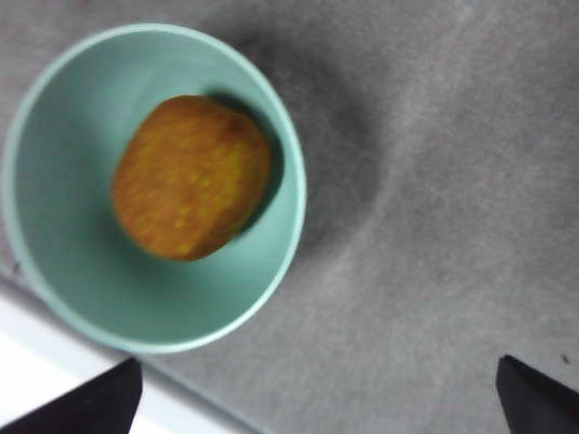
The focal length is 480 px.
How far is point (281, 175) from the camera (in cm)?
21.6
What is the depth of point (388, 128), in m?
0.21
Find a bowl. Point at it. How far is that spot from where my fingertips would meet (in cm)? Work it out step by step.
Where the fingertips would meet: at (322, 372), depth ≈ 12.3 cm
Bowl: at (136, 301), depth ≈ 20.6 cm
Forward = object depth - fingertip depth = 20.6 - 12.3 = 8.3 cm
Right of the fingertips ≈ -7.8 cm
Down from the fingertips ≈ -1.1 cm
Distance = sqrt(forward^2 + right^2 + down^2) = sqrt(8.3^2 + (-7.8)^2 + (-1.1)^2) = 11.4 cm
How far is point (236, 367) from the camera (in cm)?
24.1
